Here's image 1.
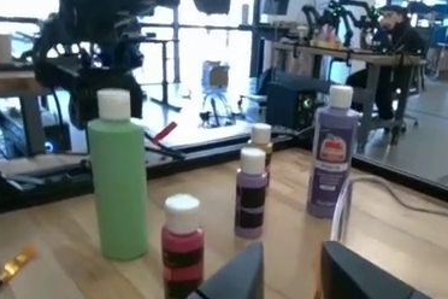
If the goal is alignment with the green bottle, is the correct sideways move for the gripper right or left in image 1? Left
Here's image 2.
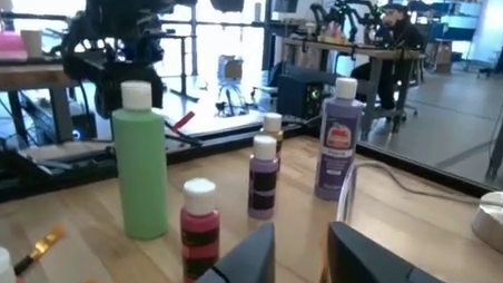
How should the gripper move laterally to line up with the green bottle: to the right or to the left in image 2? Left
